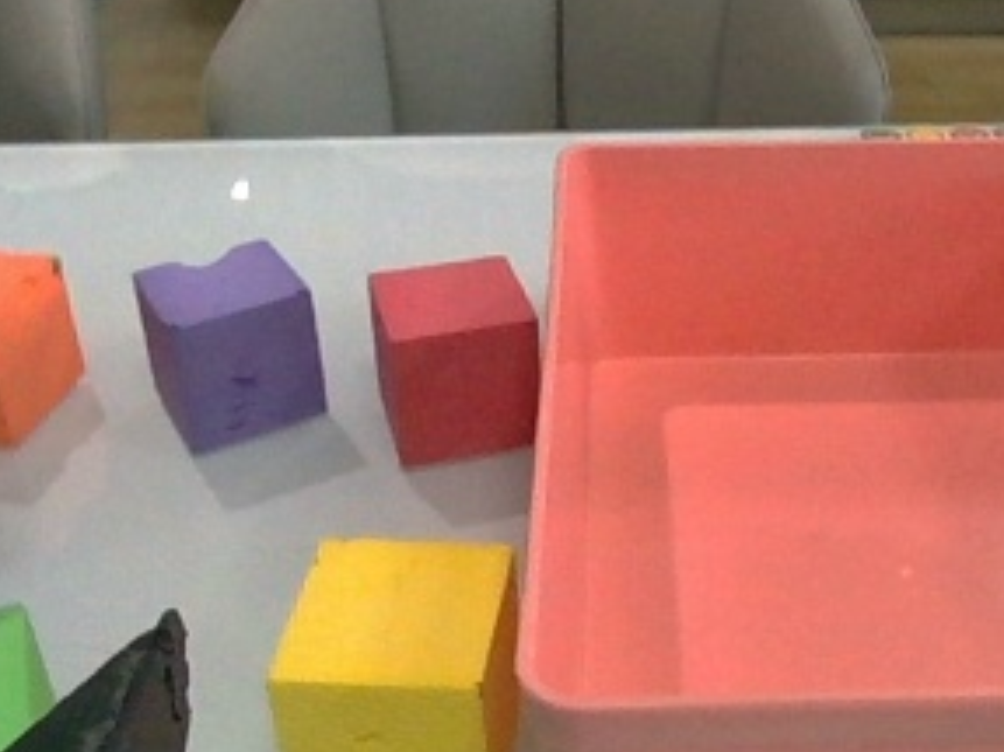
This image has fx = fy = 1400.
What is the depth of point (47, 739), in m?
0.08
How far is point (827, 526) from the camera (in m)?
0.53
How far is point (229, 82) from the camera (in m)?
0.91
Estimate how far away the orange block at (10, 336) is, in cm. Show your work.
Real span ≈ 8.1 cm
Opposite edges: (10, 253), (10, 442)
Apparent span = 442 - 253 = 189 px
Distance = focal length · real span / apparent span = 1400 · 8.1 / 189 = 60.0 cm
